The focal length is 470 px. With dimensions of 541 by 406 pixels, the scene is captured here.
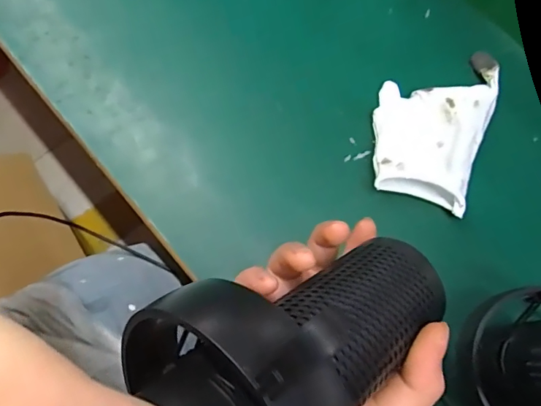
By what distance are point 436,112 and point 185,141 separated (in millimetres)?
203

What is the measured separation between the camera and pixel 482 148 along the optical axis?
1.225 ft

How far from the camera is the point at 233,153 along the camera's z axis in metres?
0.390

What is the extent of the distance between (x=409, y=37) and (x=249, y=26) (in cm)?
14.2

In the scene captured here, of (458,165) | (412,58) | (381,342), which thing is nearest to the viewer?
(381,342)

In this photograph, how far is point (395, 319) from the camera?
0.638 feet

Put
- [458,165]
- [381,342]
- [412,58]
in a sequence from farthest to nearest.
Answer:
[412,58], [458,165], [381,342]

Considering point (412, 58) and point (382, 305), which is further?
point (412, 58)

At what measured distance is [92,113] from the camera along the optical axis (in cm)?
39.0

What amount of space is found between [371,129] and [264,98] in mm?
95

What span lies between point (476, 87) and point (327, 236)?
232mm

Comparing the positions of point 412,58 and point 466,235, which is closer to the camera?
point 466,235

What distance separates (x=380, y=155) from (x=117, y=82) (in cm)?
22.9

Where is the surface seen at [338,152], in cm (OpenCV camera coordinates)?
(5.6, -4.2, 38.5)

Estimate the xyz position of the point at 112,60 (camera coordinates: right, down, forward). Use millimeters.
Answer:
(-138, -124, 406)

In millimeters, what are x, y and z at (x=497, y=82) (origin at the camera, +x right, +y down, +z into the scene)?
(188, -100, 385)

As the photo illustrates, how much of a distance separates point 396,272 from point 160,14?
1.095 feet

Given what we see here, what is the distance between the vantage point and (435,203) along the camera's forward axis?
14.37 inches

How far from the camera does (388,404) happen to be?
19.9 cm

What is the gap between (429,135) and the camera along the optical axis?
36.2 centimetres

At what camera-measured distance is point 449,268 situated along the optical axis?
355mm

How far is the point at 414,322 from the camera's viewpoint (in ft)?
0.663

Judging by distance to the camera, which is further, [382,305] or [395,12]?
[395,12]
